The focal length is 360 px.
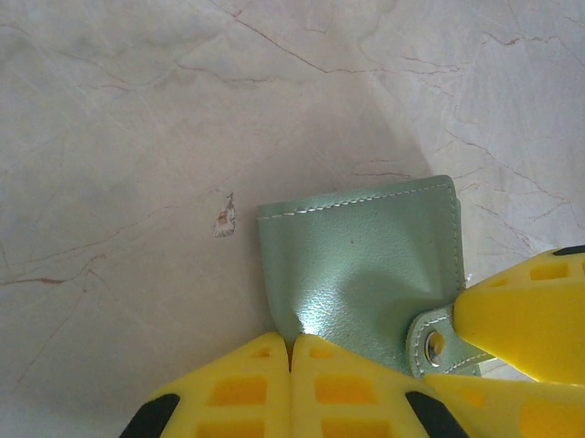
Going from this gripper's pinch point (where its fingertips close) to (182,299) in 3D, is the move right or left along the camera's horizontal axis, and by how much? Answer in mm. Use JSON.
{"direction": "left", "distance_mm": 26}

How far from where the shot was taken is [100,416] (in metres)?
0.075

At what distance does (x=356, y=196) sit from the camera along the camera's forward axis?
0.331 ft

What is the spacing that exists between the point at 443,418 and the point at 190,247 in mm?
61

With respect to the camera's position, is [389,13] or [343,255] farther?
[389,13]

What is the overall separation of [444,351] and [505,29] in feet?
0.472

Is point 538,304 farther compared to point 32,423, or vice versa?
point 538,304

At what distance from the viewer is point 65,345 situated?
0.072m

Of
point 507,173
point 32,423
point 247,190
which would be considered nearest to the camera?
point 32,423

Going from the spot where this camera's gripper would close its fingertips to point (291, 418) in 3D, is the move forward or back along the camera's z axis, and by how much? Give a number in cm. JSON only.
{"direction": "back", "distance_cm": 3.6}

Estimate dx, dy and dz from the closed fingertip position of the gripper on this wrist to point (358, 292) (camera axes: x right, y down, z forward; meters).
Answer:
(0.019, -0.015, 0.007)

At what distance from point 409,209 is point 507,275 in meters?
0.040

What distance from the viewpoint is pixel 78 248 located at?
74 mm

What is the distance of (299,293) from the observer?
0.092 m

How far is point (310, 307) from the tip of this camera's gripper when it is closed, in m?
0.013

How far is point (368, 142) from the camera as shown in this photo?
116mm

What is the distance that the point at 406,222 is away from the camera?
0.356 ft

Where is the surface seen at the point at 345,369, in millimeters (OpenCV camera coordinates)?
(12, 30, 71)

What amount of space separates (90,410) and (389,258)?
0.271 ft

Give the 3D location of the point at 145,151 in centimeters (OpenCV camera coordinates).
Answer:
(-3.2, -1.5, 8.1)

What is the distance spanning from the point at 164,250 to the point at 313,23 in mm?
78

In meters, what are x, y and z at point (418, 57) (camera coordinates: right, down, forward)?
(0.047, -0.059, 0.129)

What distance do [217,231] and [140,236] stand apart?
18 mm

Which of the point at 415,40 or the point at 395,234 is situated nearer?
the point at 395,234

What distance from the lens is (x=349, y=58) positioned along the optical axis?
0.368ft

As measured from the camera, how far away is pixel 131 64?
80mm

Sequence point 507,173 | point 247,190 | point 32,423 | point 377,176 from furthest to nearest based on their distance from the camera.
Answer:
point 507,173 > point 377,176 > point 247,190 > point 32,423
